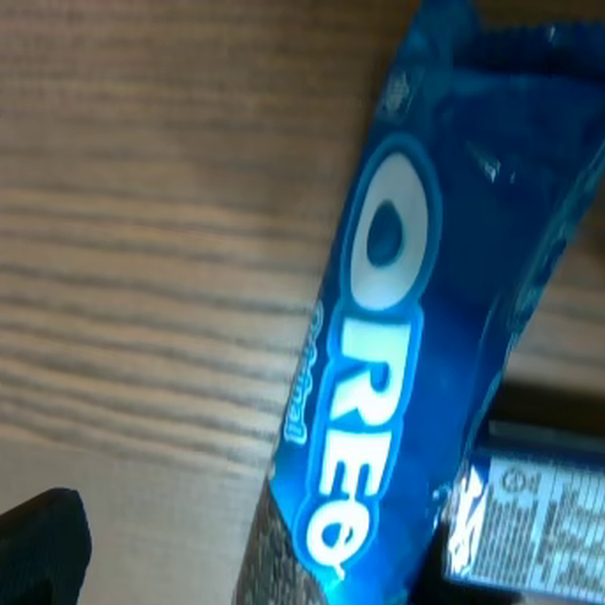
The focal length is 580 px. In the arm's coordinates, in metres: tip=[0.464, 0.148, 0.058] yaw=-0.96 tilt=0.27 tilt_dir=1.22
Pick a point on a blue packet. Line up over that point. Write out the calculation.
Blue packet: pixel (507, 103)
Where the gripper would land: (358, 454)
Error right in the picture ≈ 0.025 m
Error up in the picture ≈ 0.069 m
Picture right, in the arm's axes = (cos(yaw), sin(yaw)) = (cos(-0.96), sin(-0.96)) = (0.574, -0.819)
Picture up, in the arm's axes = (-sin(yaw), cos(yaw)) = (0.819, 0.574)
Move = error right * picture right + error up * picture up = 0.025 * (0.574, -0.819) + 0.069 * (0.819, 0.574) = (0.071, 0.019) m
New position = tip + move = (0.464, 0.148) + (0.071, 0.019) = (0.535, 0.167) m
Length of the move = sqrt(0.071^2 + 0.019^2) = 0.073 m
Lined up already (within 0.02 m)? 0.073 >= 0.02, so no
